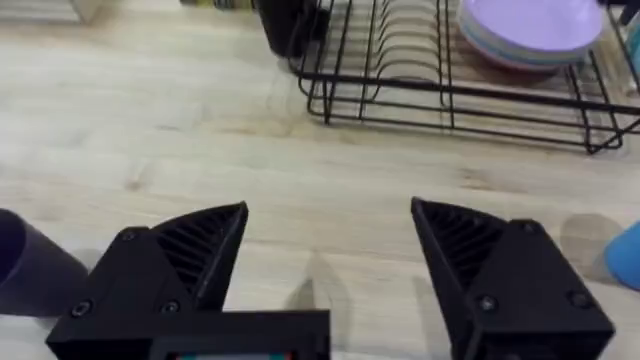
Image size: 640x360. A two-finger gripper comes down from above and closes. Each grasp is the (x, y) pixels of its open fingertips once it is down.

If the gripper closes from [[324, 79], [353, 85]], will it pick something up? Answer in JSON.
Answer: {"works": false, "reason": "misses"}

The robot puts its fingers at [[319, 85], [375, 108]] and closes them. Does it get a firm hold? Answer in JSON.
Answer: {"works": false, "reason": "blocked"}

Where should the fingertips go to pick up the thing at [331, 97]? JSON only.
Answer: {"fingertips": [[311, 104], [341, 112]]}

